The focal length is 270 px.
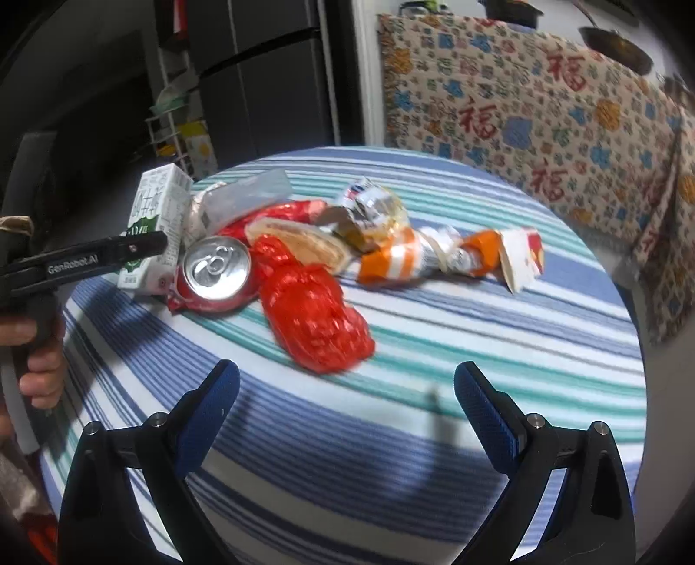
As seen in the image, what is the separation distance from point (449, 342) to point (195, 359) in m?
0.16

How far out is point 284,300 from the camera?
14.5cm

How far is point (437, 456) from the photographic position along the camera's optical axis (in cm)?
10.2

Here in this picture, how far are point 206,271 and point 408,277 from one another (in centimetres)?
13.2

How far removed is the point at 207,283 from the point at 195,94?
1.83 m

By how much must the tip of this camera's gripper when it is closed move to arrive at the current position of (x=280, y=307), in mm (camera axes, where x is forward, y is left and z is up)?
(16, 37, 25)

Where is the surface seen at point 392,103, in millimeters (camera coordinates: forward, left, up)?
(670, -144, 559)

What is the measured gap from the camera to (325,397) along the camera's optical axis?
0.13 meters

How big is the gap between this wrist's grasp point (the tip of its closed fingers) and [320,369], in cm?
1.7

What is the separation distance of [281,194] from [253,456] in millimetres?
210

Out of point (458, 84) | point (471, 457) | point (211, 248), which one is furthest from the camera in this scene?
point (458, 84)

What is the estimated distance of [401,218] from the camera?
0.19m

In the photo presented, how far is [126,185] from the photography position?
1.89 m

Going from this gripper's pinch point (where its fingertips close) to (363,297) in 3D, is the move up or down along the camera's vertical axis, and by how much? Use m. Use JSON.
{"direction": "up", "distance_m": 0.029}

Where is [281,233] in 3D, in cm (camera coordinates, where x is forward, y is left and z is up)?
(19.2, 4.7, 3.9)

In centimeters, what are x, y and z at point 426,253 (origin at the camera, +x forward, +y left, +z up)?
(16.3, -5.2, 2.1)

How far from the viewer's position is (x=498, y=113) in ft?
1.70

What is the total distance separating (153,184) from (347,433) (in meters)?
0.25

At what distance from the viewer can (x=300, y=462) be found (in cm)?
10.6

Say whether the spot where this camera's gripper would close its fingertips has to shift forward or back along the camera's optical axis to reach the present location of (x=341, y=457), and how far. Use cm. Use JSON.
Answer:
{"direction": "back", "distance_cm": 2.3}

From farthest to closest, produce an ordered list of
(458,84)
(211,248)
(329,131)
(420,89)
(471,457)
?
1. (329,131)
2. (420,89)
3. (458,84)
4. (211,248)
5. (471,457)

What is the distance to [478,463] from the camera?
0.10 meters

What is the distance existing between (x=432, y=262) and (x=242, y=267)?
0.12 meters

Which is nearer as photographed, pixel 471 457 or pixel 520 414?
pixel 520 414

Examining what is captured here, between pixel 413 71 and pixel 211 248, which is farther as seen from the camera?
pixel 413 71

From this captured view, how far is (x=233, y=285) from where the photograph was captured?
0.528 ft

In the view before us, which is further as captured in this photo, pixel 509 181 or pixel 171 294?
pixel 509 181
